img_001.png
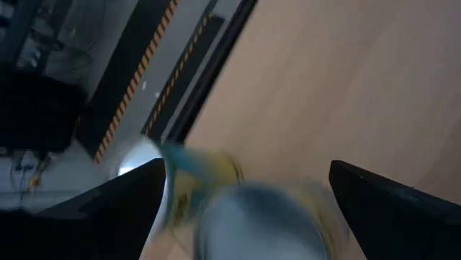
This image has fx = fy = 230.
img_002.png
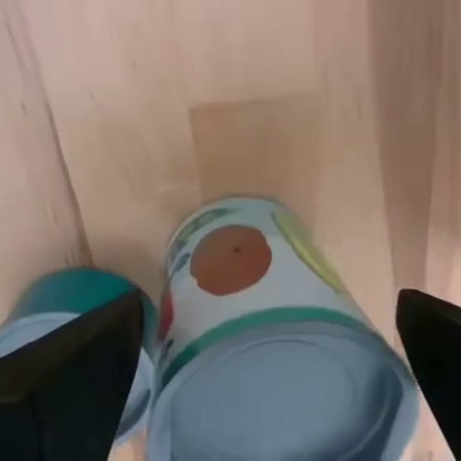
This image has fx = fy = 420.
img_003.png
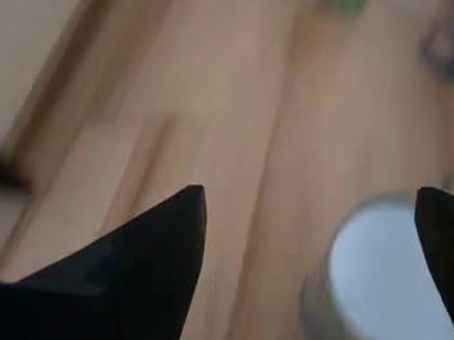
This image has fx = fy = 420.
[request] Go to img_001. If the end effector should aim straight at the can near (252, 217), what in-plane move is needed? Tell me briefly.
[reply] Roughly 0.1 cm left and 2.0 cm down.
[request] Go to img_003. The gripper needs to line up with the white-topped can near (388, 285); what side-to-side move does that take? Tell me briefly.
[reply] 3.4 cm right, more or less.
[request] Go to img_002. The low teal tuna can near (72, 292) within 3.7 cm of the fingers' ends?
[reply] no
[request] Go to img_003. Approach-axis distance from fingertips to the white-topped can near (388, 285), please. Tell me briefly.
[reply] Around 4.2 cm forward.
